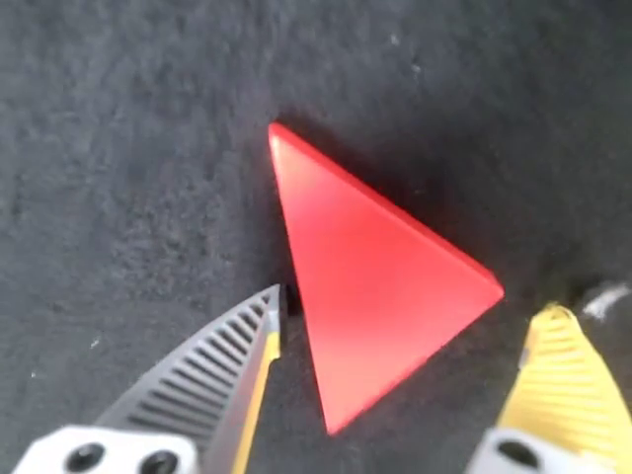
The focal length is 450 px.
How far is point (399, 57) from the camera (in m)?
0.077
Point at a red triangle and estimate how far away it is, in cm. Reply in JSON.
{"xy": [366, 267], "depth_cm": 10.2}
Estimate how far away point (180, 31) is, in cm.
7.3
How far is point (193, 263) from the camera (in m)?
0.101
